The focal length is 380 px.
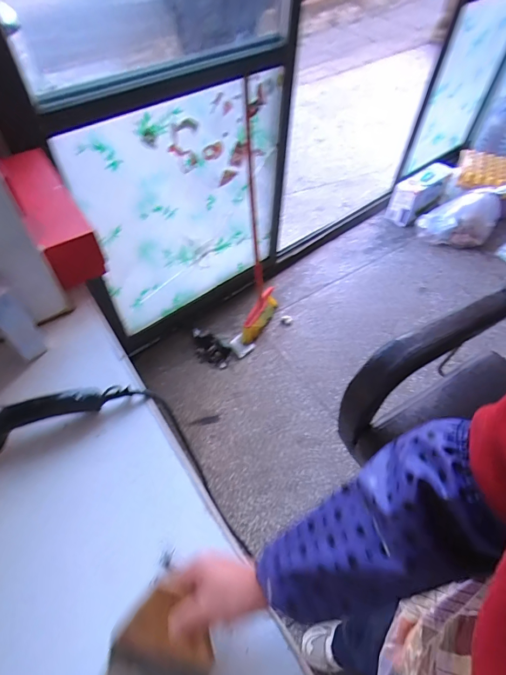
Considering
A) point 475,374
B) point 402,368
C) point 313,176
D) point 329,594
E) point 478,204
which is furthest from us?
point 313,176

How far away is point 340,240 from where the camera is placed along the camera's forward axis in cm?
204.3

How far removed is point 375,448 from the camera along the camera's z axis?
0.918 metres

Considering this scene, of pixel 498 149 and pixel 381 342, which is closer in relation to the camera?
pixel 381 342

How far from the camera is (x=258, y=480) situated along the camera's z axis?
125.0cm

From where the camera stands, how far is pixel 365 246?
2.001m

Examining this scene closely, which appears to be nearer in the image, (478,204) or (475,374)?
(475,374)

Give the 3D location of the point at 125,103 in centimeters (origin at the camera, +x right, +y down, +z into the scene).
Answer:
(-31.4, -57.8, 95.0)

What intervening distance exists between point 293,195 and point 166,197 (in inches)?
45.15

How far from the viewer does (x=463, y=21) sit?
6.899 ft

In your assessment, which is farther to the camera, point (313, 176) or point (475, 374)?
point (313, 176)

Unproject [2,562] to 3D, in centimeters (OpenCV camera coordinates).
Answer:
(-31.5, 28.3, 48.4)

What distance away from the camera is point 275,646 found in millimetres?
422

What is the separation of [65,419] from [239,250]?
1.132m

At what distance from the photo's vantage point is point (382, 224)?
2.119m

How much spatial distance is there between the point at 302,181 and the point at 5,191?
196.2 centimetres

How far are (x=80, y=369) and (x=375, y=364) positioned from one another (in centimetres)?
54.0

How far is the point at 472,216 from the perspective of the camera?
1882 mm

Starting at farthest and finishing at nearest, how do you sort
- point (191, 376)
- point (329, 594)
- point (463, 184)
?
1. point (463, 184)
2. point (191, 376)
3. point (329, 594)

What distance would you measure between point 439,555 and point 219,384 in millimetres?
1195

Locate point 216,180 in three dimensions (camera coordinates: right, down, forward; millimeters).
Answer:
(-126, -534, 1304)

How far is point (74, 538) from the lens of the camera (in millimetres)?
513

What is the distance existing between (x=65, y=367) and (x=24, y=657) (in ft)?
1.247
